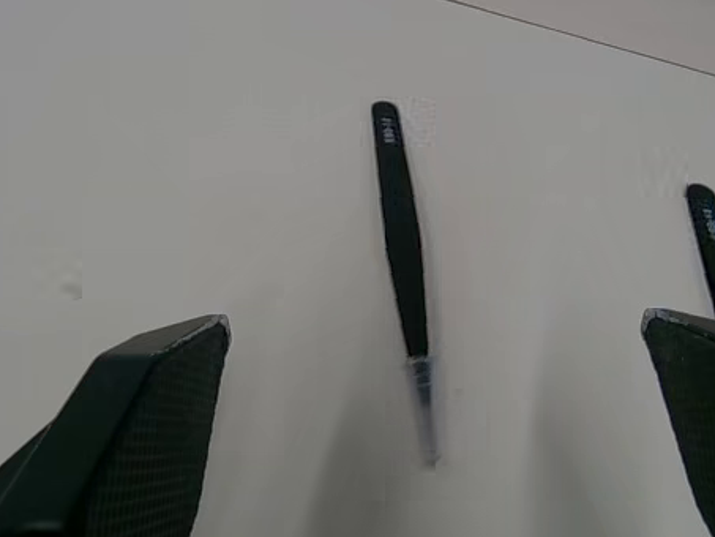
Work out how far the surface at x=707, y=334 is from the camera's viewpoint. Close to 3.2 in.
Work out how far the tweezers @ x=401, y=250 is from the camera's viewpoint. About 6.4 in from the camera.
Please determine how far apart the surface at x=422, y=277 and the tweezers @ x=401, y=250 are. roughly 0.4 in
